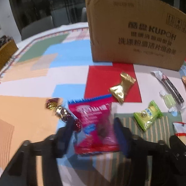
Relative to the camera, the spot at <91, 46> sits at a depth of 0.165 m.
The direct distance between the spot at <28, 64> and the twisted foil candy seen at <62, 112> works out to 0.239 m.
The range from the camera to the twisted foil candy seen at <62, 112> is 0.130 m.
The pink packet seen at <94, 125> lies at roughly 0.096 m from the camera.
